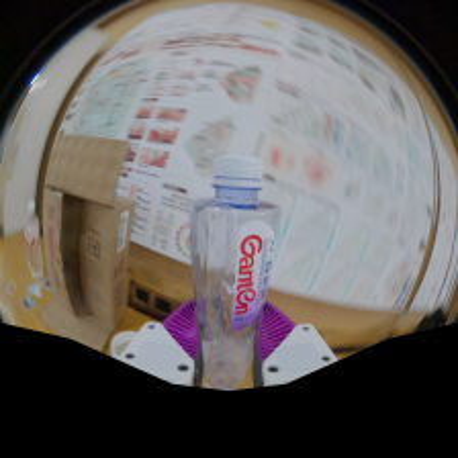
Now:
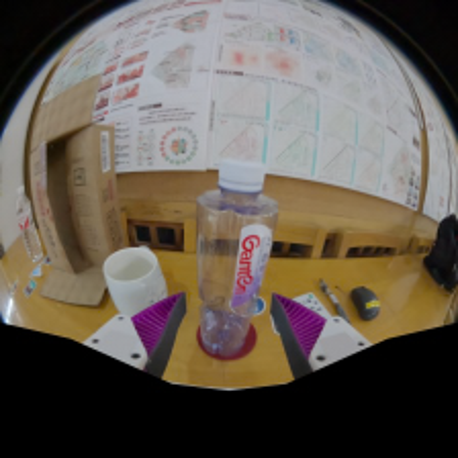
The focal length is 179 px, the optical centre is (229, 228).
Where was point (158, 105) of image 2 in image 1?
[183, 190]
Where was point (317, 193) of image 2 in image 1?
[309, 304]
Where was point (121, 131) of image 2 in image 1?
[141, 201]
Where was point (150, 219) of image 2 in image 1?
[152, 288]
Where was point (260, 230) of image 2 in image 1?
moved
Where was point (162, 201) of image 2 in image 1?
[166, 279]
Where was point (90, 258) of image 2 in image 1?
[92, 310]
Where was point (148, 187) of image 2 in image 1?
[156, 262]
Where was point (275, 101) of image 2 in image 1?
[295, 218]
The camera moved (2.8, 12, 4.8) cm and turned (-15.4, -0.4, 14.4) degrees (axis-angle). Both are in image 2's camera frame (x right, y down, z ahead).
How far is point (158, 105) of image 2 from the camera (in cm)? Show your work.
In image 1: (183, 190)
Lens distortion: too large to triangulate
Estimated depth ~ 30.5 cm
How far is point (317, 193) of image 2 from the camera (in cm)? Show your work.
In image 1: (309, 304)
Lens distortion: too large to triangulate
Estimated depth ~ 41.6 cm
